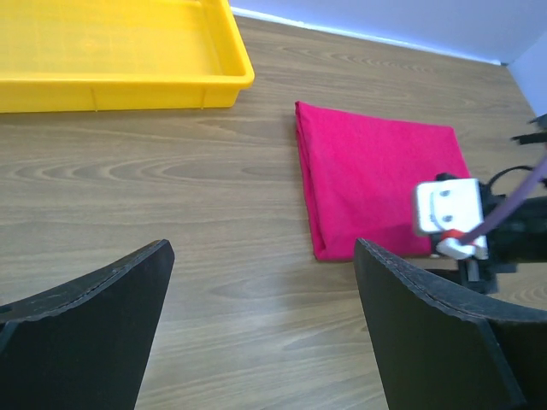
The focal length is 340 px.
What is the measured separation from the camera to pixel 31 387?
0.221 ft

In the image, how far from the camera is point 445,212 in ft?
0.815

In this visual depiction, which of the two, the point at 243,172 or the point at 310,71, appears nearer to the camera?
the point at 243,172

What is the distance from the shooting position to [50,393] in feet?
0.239

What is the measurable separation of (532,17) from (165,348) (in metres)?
0.926

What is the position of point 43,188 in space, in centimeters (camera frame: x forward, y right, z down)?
(33.8, -23.8, -2.2)

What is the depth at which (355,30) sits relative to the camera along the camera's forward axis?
646 mm

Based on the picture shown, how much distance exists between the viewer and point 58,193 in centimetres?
34.1

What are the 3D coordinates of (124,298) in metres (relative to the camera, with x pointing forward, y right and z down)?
(0.105, -0.048, 0.028)

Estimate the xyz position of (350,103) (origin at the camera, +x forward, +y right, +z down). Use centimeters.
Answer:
(54.7, 12.3, -17.4)

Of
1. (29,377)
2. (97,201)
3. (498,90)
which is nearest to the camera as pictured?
(29,377)

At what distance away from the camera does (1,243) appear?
1.002 feet

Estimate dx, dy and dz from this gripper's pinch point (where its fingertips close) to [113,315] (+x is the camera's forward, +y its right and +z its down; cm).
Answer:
(-5.1, -4.2, 1.5)

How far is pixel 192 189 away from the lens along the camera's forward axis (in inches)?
15.38

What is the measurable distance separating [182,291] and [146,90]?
22.9 cm

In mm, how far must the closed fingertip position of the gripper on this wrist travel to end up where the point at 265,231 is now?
247

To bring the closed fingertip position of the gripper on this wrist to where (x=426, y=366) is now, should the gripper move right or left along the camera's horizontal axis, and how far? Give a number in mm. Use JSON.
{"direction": "right", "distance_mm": 43}

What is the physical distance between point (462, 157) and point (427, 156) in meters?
0.071

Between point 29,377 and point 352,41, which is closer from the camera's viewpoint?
point 29,377

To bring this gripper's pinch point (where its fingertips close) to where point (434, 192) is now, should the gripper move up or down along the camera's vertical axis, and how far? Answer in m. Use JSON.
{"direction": "up", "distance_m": 0.029}

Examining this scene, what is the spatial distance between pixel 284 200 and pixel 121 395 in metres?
0.333

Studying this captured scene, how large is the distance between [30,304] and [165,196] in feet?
1.006

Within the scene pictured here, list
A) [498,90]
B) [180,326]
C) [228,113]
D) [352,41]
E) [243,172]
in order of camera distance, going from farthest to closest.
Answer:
[498,90] > [352,41] > [228,113] > [243,172] > [180,326]

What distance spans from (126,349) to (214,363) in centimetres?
23.5

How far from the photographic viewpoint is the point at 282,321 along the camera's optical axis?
0.356 m

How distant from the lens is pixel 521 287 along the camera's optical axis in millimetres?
489

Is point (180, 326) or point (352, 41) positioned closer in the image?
point (180, 326)
